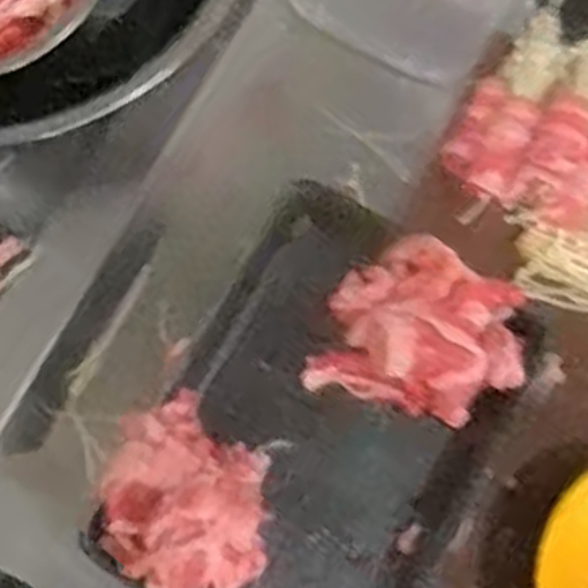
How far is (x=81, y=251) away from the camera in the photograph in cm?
60.0

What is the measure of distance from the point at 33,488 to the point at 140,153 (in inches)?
8.35

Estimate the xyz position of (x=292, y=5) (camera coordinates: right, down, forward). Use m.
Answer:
(-0.001, -0.192, 0.660)

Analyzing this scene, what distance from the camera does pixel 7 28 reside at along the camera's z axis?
604mm

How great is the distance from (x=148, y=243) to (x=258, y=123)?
0.362 feet

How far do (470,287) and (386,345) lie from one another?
0.173ft

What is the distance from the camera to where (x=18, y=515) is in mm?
569

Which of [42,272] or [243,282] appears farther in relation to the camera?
[42,272]

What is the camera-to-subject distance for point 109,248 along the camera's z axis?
60.2cm

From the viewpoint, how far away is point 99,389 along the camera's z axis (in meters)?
0.597

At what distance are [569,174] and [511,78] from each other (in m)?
0.075

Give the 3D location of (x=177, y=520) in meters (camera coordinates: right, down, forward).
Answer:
(-0.055, 0.105, 0.477)

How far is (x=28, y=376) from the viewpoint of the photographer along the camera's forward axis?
1.901ft

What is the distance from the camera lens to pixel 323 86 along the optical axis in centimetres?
66.6

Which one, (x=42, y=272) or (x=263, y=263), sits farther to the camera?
(x=42, y=272)

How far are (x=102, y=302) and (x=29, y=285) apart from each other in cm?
4.4

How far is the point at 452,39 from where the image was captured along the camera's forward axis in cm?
66.9

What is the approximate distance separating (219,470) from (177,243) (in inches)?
6.80

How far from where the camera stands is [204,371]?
20.79 inches

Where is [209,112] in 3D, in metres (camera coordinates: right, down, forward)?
(-0.054, -0.117, 0.639)

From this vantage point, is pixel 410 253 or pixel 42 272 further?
pixel 42 272
